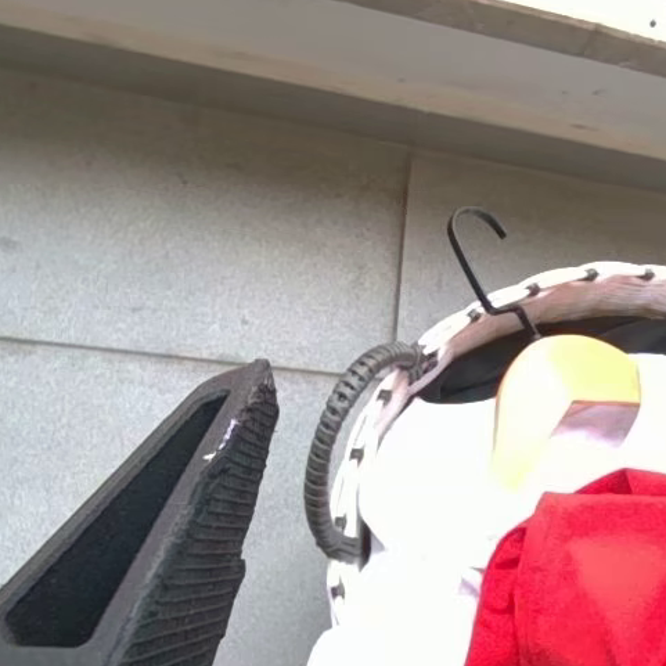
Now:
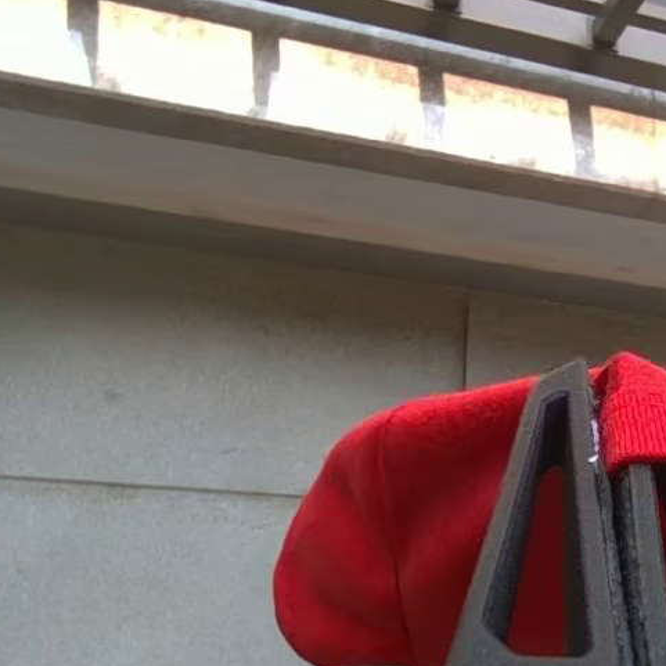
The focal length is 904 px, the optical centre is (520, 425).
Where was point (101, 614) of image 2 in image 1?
out of view
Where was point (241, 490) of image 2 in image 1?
[150, 352]
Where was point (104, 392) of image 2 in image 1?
out of view
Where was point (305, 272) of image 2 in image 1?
[227, 117]
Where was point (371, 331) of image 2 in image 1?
[299, 186]
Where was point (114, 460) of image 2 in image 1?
[9, 312]
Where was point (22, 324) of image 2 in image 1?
out of view
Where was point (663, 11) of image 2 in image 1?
out of view
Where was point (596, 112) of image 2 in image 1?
out of view
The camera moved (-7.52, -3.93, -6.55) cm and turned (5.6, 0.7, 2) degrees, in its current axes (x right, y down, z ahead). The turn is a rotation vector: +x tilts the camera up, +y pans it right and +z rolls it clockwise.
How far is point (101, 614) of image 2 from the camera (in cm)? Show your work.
In image 1: out of view, so can't triangulate
Estimated depth ≈ 81.7 cm
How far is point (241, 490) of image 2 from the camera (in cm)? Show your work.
In image 1: (150, 352)
Lens distortion: small
Without the rotation = (150, 352) rotated by (-5.6, -0.7, -2) degrees = (137, 454)
Parallax in x = 137 - 241 = -104 px
Pixels from centre = 137 - 520 = -383 px
Depth = (focal length × move right - pixels from centre × move ahead) / parallax = (904 × (-7.52) - (-383) × (-6.55)) / (-104) = (-6798.08 - 2508.65) / (-104) = -9306.73 / (-104) = 89.5 cm
